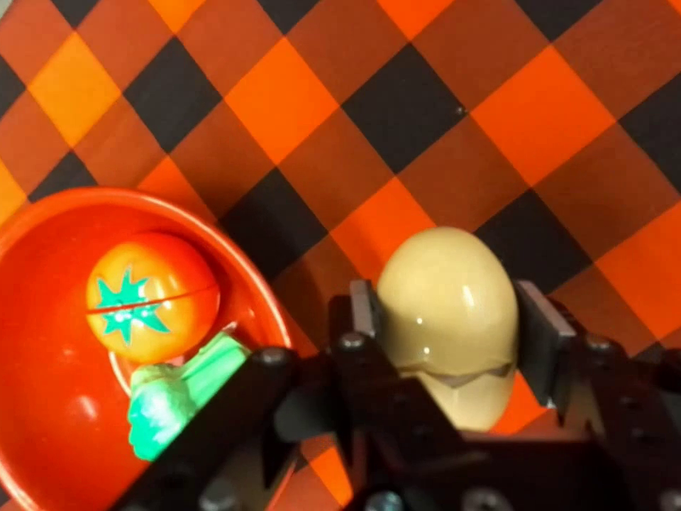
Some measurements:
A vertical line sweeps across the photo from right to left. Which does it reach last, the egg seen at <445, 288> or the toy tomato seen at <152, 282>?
The toy tomato

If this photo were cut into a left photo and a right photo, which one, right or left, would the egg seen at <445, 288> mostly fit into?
Right

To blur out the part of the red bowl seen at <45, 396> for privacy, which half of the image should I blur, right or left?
Left

